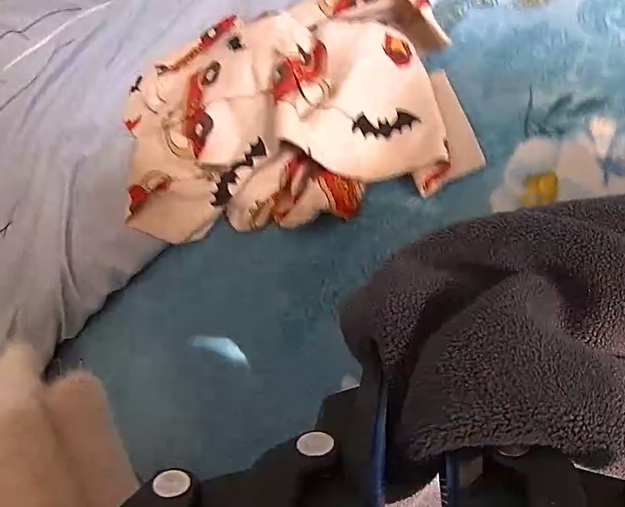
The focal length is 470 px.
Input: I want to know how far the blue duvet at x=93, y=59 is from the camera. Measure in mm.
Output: Approx. 547 millimetres.
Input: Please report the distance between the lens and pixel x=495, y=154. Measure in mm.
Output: Approx. 276 millimetres.
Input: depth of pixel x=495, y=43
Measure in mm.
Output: Approx. 323 millimetres.
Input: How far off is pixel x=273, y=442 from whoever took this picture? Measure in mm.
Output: Approx. 263 millimetres.
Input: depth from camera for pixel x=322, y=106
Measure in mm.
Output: Approx. 304 millimetres.
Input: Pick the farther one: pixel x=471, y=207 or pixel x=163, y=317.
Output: Pixel x=163, y=317.
